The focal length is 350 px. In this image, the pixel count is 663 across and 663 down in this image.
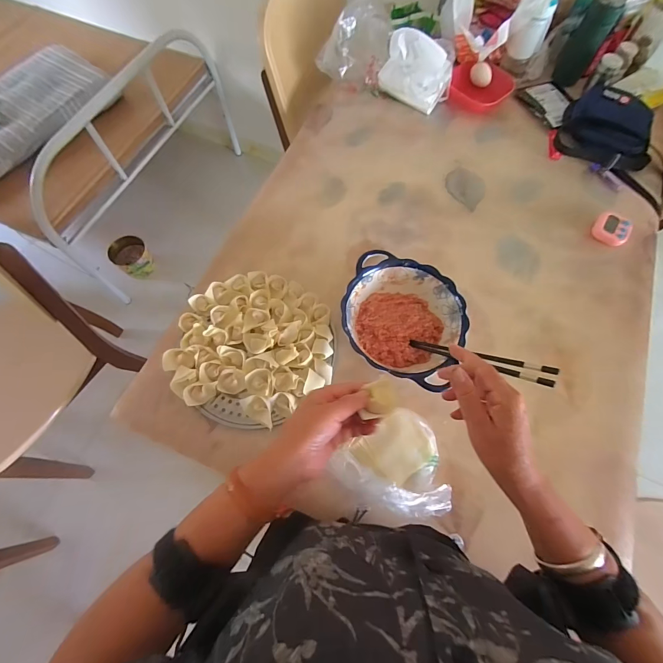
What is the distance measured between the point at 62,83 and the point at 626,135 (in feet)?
5.90

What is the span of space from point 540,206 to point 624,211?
0.595 feet

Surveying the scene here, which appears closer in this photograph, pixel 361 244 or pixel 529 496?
pixel 529 496

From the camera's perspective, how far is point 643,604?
289 millimetres

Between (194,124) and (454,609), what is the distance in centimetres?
215.4

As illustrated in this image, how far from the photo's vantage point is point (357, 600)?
21.9 cm

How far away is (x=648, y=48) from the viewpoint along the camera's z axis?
2.804 feet

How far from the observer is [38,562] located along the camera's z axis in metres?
1.14

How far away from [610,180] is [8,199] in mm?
1863

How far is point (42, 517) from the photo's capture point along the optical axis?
3.880ft

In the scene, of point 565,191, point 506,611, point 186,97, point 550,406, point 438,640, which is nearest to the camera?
point 438,640

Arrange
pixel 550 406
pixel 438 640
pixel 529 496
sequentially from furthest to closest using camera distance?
1. pixel 550 406
2. pixel 529 496
3. pixel 438 640

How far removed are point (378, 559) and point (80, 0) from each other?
2515 mm

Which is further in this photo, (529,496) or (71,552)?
(71,552)

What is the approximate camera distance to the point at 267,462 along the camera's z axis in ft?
1.07

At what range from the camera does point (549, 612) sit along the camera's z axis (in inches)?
11.89

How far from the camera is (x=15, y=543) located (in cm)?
114.5

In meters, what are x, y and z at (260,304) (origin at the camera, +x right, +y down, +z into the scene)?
(-0.124, -0.048, 0.608)

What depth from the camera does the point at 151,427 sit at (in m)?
0.55

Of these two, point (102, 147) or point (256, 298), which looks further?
point (102, 147)

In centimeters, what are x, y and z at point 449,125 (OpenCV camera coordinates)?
(27.8, -48.4, 81.8)

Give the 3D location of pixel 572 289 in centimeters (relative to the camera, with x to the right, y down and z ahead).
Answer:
(44.5, -7.7, 64.2)

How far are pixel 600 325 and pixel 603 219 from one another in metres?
0.24
